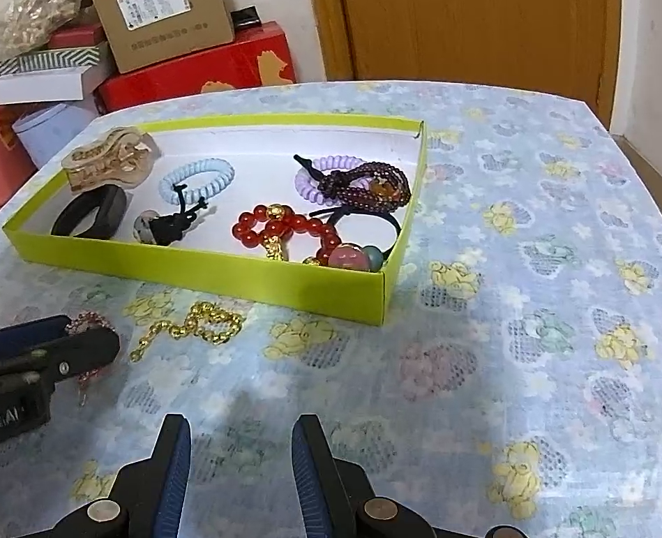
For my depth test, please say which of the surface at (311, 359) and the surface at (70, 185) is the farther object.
the surface at (70, 185)
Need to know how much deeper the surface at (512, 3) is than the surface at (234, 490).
727 millimeters
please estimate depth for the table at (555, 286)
204 millimeters
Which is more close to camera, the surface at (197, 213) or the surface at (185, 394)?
the surface at (185, 394)
